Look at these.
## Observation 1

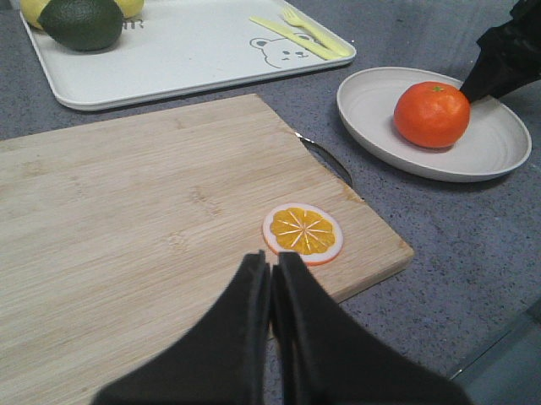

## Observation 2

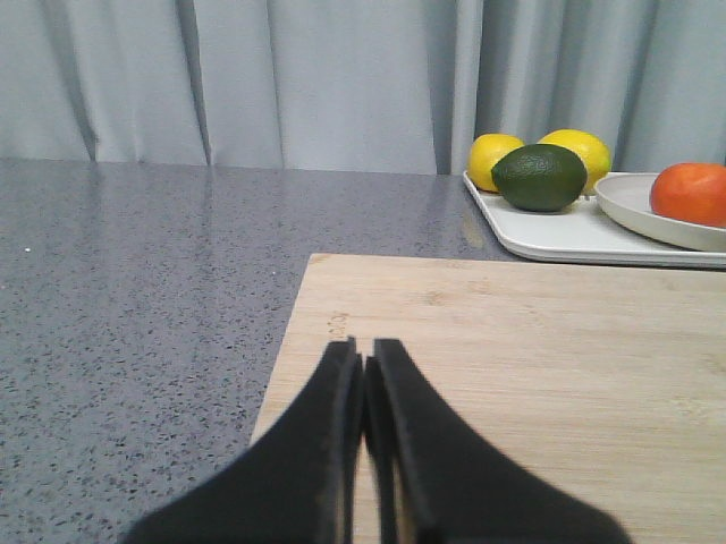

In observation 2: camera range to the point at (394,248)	17.7 inches
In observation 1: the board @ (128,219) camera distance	11.6 inches
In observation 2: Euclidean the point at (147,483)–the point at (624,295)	11.1 inches
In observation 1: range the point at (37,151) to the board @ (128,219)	4.3 inches
